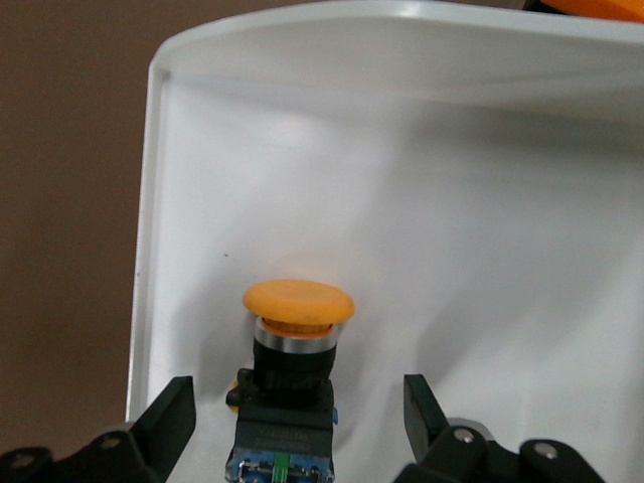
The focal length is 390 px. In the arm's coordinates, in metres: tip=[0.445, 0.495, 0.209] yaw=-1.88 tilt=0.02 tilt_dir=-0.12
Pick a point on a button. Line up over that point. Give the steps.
Button: at (293, 361)
Spot straight below the gripper: (298, 384)
Offset right in the image ≈ 0.001 m
Offset up in the image ≈ 0.023 m
Image right, in the arm's axes = (cos(yaw), sin(yaw)) = (cos(-1.88), sin(-1.88)) = (-0.304, -0.953)
Image up, in the arm's axes = (-sin(yaw), cos(yaw)) = (0.953, -0.304)
Move = offset right * image right + offset up * image up = 0.001 * (-0.304, -0.953) + 0.023 * (0.953, -0.304) = (0.022, -0.008) m
Goal = tip + move = (0.445, 0.495) + (0.022, -0.008) = (0.467, 0.487) m
Distance to move = sqrt(0.022^2 + (-0.008)^2) = 0.023 m
Lined up already (within 0.02 m)? 0.023 >= 0.02, so no
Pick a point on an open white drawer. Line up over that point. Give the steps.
Open white drawer: at (423, 201)
Spot straight below the gripper: (298, 384)
Offset right in the image ≈ 0.051 m
Offset up in the image ≈ 0.076 m
Image right, in the arm's axes = (cos(yaw), sin(yaw)) = (cos(-1.88), sin(-1.88)) = (-0.304, -0.953)
Image up, in the arm's axes = (-sin(yaw), cos(yaw)) = (0.953, -0.304)
Move = offset right * image right + offset up * image up = 0.051 * (-0.304, -0.953) + 0.076 * (0.953, -0.304) = (0.057, -0.072) m
Goal = tip + move = (0.445, 0.495) + (0.057, -0.072) = (0.502, 0.423) m
Distance to move = sqrt(0.057^2 + (-0.072)^2) = 0.092 m
Lined up already (within 0.02 m)? 0.092 >= 0.02, so no
